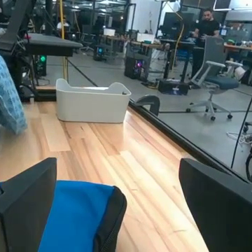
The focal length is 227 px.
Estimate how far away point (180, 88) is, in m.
4.262
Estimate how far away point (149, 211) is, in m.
0.321
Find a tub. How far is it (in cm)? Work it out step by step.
Pixel: (91, 102)
Opposite edges: (56, 99), (128, 102)
Apparent span = √((128 - 56)² + (102 - 99)²) = 72 px
Physical span ≈ 18.3 cm
Distance = focal length · physical span / apparent span = 227 · 18.3 / 72 = 57.7 cm
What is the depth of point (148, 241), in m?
0.274
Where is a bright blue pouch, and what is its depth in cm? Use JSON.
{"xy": [78, 206], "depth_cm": 22.7}
